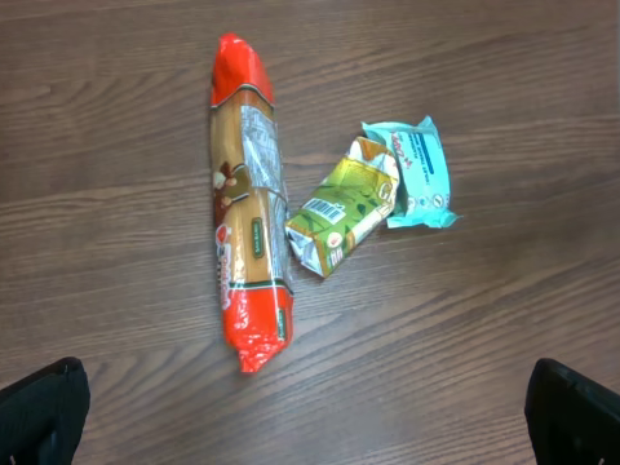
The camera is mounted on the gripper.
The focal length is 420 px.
How far is pixel (461, 94) from where the picture was taken (cm)? Answer in a sentence.
Along the camera's viewing axis, pixel (461, 94) is 47.4 cm out.
Please report the distance between the lens and pixel (587, 364). [cm] Answer in a sentence.
The camera is separated from pixel (587, 364) by 40.4 cm.
So how far away from us is pixel (61, 118) in this picture (cm)? Answer in a sentence.
The distance between the lens and pixel (61, 118) is 40.7 cm.
Range to pixel (580, 275) (cm)? Answer in a sentence.
The distance from the camera to pixel (580, 275) is 42.9 cm.
Let me check the distance from pixel (461, 94) to pixel (433, 364). [cm] Answer in a sentence.
Pixel (461, 94) and pixel (433, 364) sit about 29.6 cm from each other.
Estimate depth: pixel (433, 364). [cm] Answer in a sentence.
The scene depth at pixel (433, 364) is 38.7 cm.
I want to know how far pixel (557, 47) is from the camera. [cm] Answer in a sentence.
The estimated depth of pixel (557, 47) from the camera is 51.1 cm.
I want to know how far pixel (348, 23) is from the camera. [cm] Answer in a sentence.
Along the camera's viewing axis, pixel (348, 23) is 48.3 cm out.
